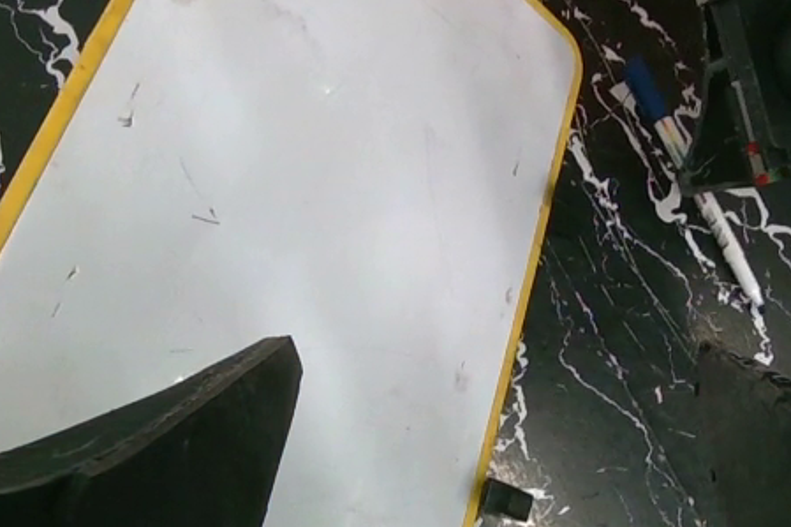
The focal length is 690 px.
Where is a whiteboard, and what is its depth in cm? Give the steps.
Position in the image: (305, 129)
Edge pixels: (48, 117), (527, 290)
Apparent size = sqrt((527 - 48)^2 + (290 - 117)^2) = 509 px
Physical size: about 20.9 cm
Depth = focal length * physical size / apparent size = 690 * 20.9 / 509 = 28.3 cm
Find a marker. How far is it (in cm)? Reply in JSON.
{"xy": [642, 83], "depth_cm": 40.9}
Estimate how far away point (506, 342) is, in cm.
33.0
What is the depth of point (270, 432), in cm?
13.3
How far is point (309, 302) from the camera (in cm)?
26.0
